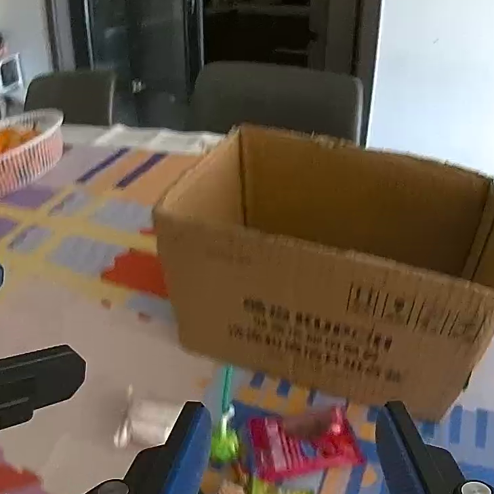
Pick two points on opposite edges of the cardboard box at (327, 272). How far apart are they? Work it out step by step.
Actual size ≈ 20.0 cm
Edge pixels: (295, 382), (364, 149)
Size in pixels = √((364 − 295)² + (382 − 149)²) = 243 px
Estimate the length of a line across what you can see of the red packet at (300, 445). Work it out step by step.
Actual size ≈ 7.8 cm
Edge pixels: (249, 452), (355, 438)
Size in pixels = √((355 − 249)² + (452 − 438)²) = 107 px
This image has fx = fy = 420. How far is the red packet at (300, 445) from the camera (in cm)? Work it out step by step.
Depth = focal length × actual size ÷ size in pixels = 420 × 7.8 ÷ 107 = 30.6 cm
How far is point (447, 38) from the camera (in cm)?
104.5
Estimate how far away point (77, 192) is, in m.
0.571
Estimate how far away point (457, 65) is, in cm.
109.2
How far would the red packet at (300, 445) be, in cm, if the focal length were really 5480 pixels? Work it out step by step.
Depth = focal length × actual size ÷ size in pixels = 5480 × 7.8 ÷ 107 = 399.5 cm
